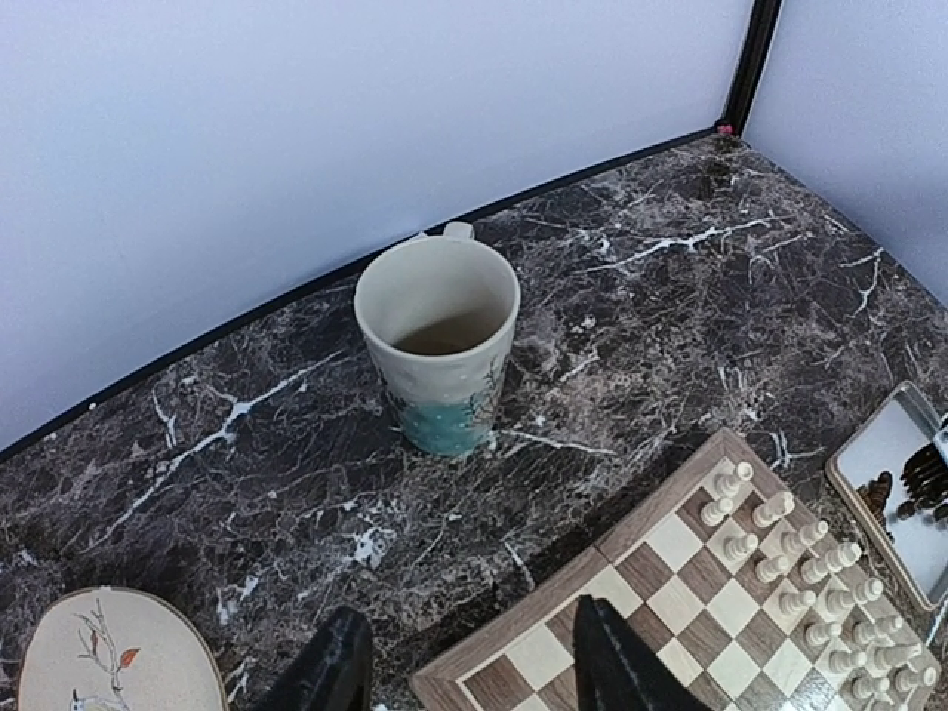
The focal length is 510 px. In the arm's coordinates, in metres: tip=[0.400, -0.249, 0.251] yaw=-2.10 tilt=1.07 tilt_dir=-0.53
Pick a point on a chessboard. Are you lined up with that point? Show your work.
Chessboard: pixel (722, 628)
Where the gripper would land, going straight down: (472, 668)
Error right in the picture ≈ 0.159 m
Error up in the picture ≈ 0.008 m
Picture right, in the arm's axes = (cos(yaw), sin(yaw)) = (cos(-2.10), sin(-2.10)) = (-0.505, -0.863)
Picture up, in the arm's axes = (-sin(yaw), cos(yaw)) = (0.863, -0.505)
Move = error right × picture right + error up × picture up = 0.159 × (-0.505, -0.863) + 0.008 × (0.863, -0.505) = (-0.073, -0.141) m
Target = tip + move = (0.400, -0.249) + (-0.073, -0.141) = (0.327, -0.390) m
Distance to move = √((-0.073)² + (-0.141)²) = 0.159 m
Lined up (within 0.02 m)? 0.159 ≥ 0.02, so no
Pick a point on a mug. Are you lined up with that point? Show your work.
Mug: pixel (439, 296)
Where the gripper would land, going straight down: (472, 668)
Error right in the picture ≈ -0.018 m
Error up in the picture ≈ 0.220 m
Picture right, in the arm's axes = (cos(yaw), sin(yaw)) = (cos(-2.10), sin(-2.10)) = (-0.505, -0.863)
Picture up, in the arm's axes = (-sin(yaw), cos(yaw)) = (0.863, -0.505)
Move = error right × picture right + error up × picture up = -0.018 × (-0.505, -0.863) + 0.220 × (0.863, -0.505) = (0.199, -0.096) m
Target = tip + move = (0.400, -0.249) + (0.199, -0.096) = (0.599, -0.345) m
Distance to move = √(0.199² + (-0.096)²) = 0.221 m
Lined up (within 0.02 m)? 0.221 ≥ 0.02, so no
